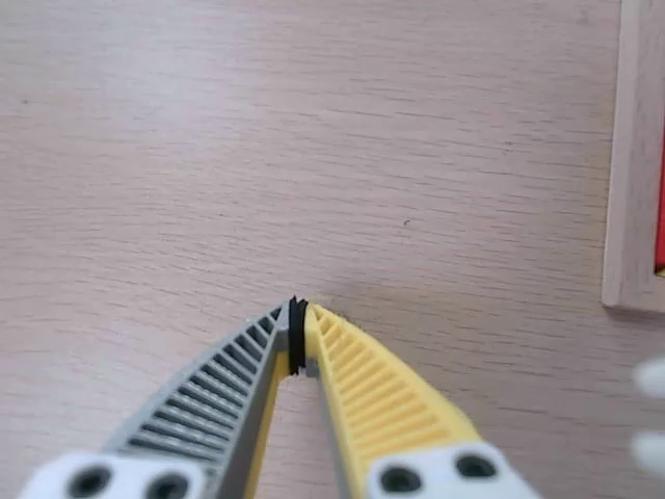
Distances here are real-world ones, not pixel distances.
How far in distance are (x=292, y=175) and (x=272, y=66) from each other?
3.7cm

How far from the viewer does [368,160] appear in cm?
15.0

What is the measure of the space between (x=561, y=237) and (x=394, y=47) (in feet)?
0.262

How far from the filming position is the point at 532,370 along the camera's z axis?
14.1cm

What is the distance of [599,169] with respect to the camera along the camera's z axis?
0.481 ft

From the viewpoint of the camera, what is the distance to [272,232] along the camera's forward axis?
14.5cm

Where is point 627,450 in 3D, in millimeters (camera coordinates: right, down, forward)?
(89, 61, 138)

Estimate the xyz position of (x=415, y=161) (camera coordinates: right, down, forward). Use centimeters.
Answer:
(3.0, -2.6, 14.9)

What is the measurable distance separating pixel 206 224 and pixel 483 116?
93mm

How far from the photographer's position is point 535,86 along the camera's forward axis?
15.1 centimetres

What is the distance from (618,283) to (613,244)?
0.012 metres

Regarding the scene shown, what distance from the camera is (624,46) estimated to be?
0.151 m

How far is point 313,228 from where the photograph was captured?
147mm

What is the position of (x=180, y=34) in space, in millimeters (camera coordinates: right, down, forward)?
(-46, -68, 155)

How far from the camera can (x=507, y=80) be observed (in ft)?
0.496

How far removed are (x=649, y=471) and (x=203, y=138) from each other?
16.7 cm

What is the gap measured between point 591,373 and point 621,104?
0.275ft

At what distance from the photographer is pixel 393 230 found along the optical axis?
0.146 metres
